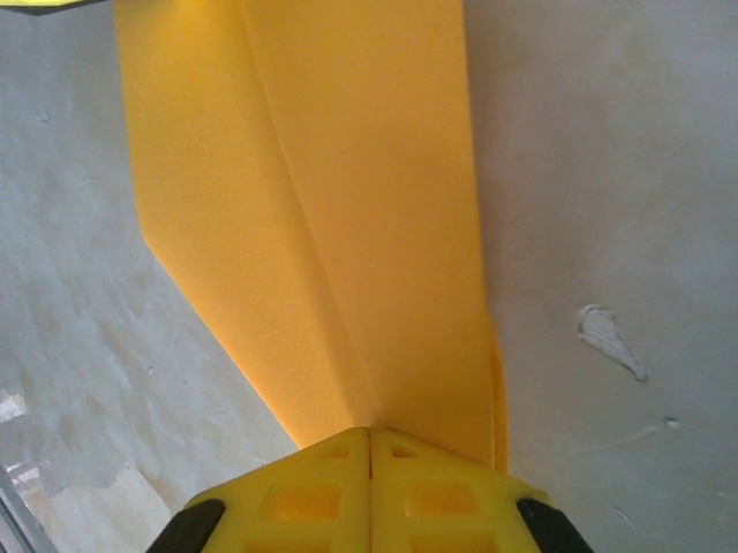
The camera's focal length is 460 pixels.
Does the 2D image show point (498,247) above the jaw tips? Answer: Yes.
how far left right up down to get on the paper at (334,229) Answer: Just 0.7cm to the left and 4.2cm up.
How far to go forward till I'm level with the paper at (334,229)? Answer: 1.9cm from the fingertips.
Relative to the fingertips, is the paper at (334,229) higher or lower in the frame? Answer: The paper at (334,229) is higher in the frame.
